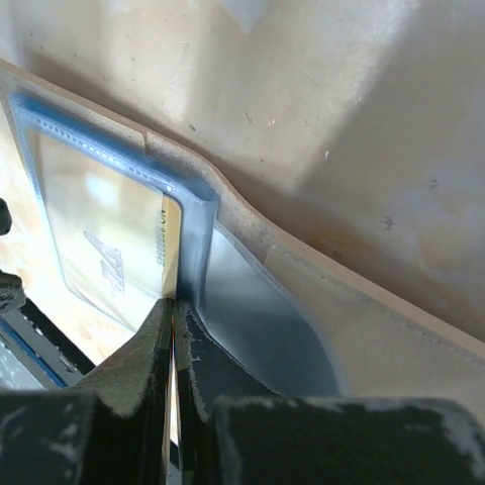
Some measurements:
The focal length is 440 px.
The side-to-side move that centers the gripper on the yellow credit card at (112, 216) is 1.8 centimetres left.
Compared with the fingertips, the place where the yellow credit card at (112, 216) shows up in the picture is higher.
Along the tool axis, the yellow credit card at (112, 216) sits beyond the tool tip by 0.9 centimetres.
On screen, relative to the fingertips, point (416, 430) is lower.
